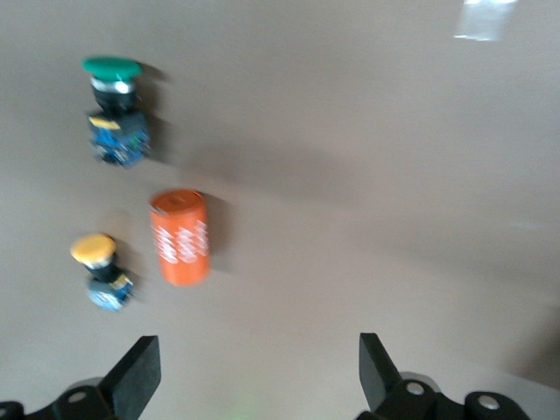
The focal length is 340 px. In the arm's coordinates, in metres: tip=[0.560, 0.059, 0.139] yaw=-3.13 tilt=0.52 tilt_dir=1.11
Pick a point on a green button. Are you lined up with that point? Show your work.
Green button: pixel (108, 69)
Where the gripper would land: (312, 200)
Gap right in the image ≈ -0.145 m
Gap up in the image ≈ 0.105 m
Image right, in the arm's axes = (cos(yaw), sin(yaw)) = (cos(-3.13), sin(-3.13)) = (-1.000, -0.012)
Image up, in the arm's axes = (-sin(yaw), cos(yaw)) = (0.012, -1.000)
Move = gap right · image right + gap up · image up = -0.145 · (-1.000, -0.012) + 0.105 · (0.012, -1.000) = (0.146, -0.103) m
Target = tip + move = (0.560, 0.059) + (0.146, -0.103) = (0.706, -0.044) m
Length of the move = √(0.146² + (-0.103)²) = 0.179 m
Lined up (within 0.02 m)? 0.179 ≥ 0.02, so no
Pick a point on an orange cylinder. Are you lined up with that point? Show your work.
Orange cylinder: pixel (178, 212)
Where the gripper would land: (312, 200)
Gap right in the image ≈ -0.106 m
Gap up in the image ≈ -0.004 m
Image right, in the arm's axes = (cos(yaw), sin(yaw)) = (cos(-3.13), sin(-3.13)) = (-1.000, -0.012)
Image up, in the arm's axes = (-sin(yaw), cos(yaw)) = (0.012, -1.000)
Move = gap right · image right + gap up · image up = -0.106 · (-1.000, -0.012) + (-0.004) · (0.012, -1.000) = (0.106, 0.005) m
Target = tip + move = (0.560, 0.059) + (0.106, 0.005) = (0.666, 0.064) m
Length of the move = √(0.106² + 0.005²) = 0.106 m
Lined up (within 0.02 m)? 0.106 ≥ 0.02, so no
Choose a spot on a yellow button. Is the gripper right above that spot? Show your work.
Yellow button: pixel (96, 248)
Where the gripper would land: (312, 200)
Gap right in the image ≈ -0.222 m
Gap up in the image ≈ -0.071 m
Image right, in the arm's axes = (cos(yaw), sin(yaw)) = (cos(-3.13), sin(-3.13)) = (-1.000, -0.012)
Image up, in the arm's axes = (-sin(yaw), cos(yaw)) = (0.012, -1.000)
Move = gap right · image right + gap up · image up = -0.222 · (-1.000, -0.012) + (-0.071) · (0.012, -1.000) = (0.221, 0.074) m
Target = tip + move = (0.560, 0.059) + (0.221, 0.074) = (0.781, 0.133) m
Length of the move = √(0.221² + 0.074²) = 0.233 m
Lined up (within 0.02 m)? 0.233 ≥ 0.02, so no
